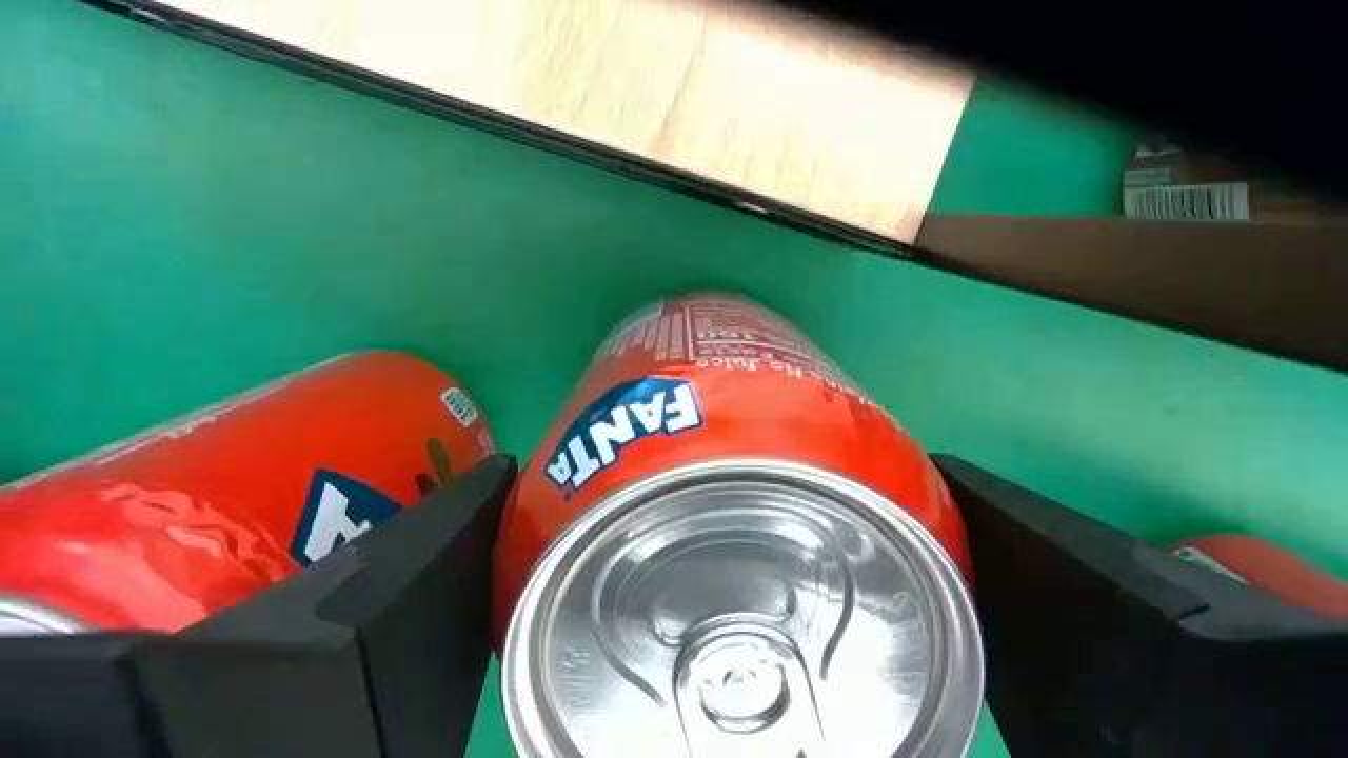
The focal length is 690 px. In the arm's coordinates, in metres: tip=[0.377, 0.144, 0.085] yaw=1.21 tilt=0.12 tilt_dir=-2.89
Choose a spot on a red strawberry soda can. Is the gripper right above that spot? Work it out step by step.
Red strawberry soda can: at (736, 569)
Where the gripper would land: (735, 495)
Gap right in the image: about -0.002 m
Gap up in the image: about 0.007 m, ignoring height (the point only appears below the landing spot because of the viewpoint)
Image right, in the arm's axes = (cos(yaw), sin(yaw)) = (cos(1.21), sin(1.21)) = (0.353, 0.936)
Image up, in the arm's axes = (-sin(yaw), cos(yaw)) = (-0.936, 0.353)
Move = gap right * image right + gap up * image up = -0.002 * (0.353, 0.936) + 0.007 * (-0.936, 0.353) = (-0.007, 0.001) m
New position = tip + move = (0.377, 0.144) + (-0.007, 0.001) = (0.370, 0.145) m
Length of the move = sqrt((-0.007)^2 + 0.001^2) = 0.007 m
Lined up (within 0.02 m)? 0.007 < 0.02, so yes
